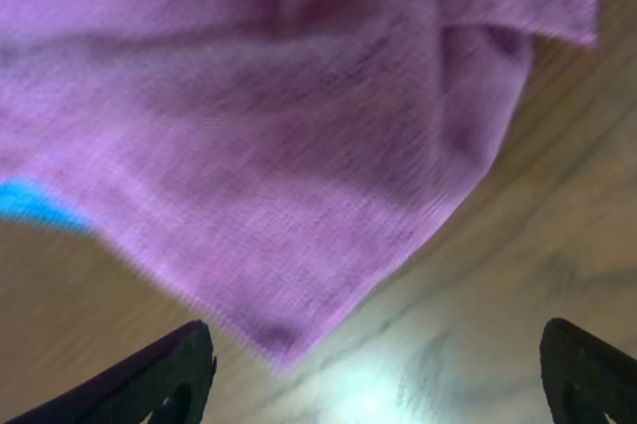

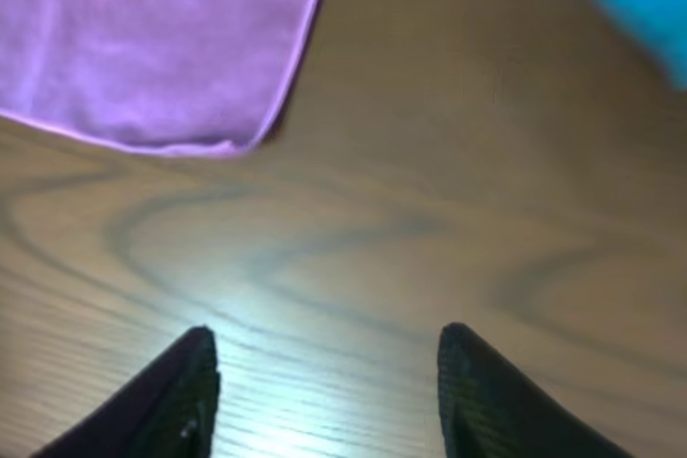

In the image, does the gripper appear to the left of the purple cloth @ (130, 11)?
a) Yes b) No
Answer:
b
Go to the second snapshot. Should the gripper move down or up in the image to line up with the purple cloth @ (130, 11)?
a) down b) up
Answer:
b
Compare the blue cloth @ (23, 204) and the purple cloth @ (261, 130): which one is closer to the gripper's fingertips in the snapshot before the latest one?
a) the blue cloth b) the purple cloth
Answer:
b
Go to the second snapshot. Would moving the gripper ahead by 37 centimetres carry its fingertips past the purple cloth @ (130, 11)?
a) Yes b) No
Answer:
a
